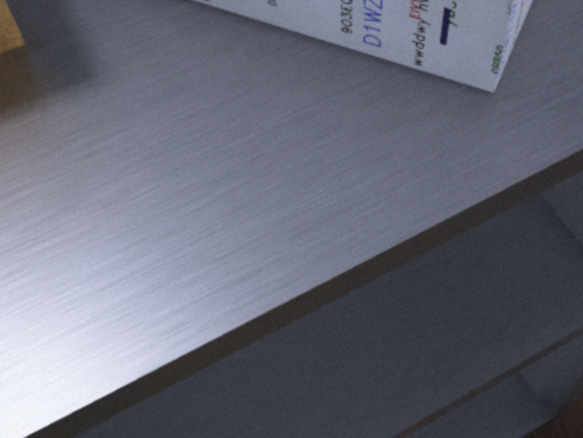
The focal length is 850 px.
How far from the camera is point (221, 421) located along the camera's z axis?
39.5 centimetres

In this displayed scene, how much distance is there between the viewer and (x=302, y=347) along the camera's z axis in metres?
0.412

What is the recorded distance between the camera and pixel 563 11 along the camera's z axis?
10.56 inches

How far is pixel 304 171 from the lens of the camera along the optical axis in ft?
0.795
